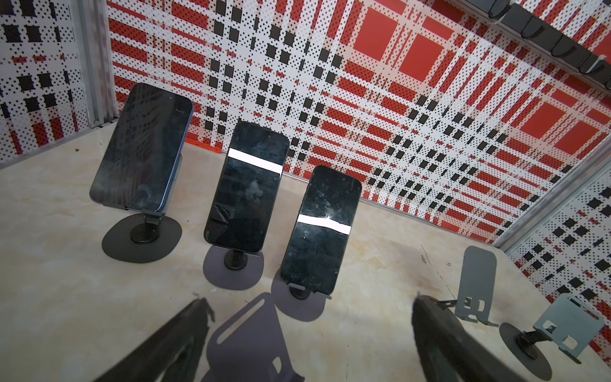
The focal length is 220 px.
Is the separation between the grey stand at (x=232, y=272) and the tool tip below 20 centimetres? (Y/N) N
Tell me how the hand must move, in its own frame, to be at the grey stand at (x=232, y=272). 10.7 centimetres left, then 14.6 centimetres down, then 16.1 centimetres forward
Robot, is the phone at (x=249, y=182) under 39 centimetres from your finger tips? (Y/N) Y
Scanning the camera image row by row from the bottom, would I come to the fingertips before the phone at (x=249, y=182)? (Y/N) Y
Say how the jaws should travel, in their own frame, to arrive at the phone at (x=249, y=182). 7.3 centimetres left, then 2.6 centimetres down, then 18.4 centimetres forward
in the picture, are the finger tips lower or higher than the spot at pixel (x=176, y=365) higher
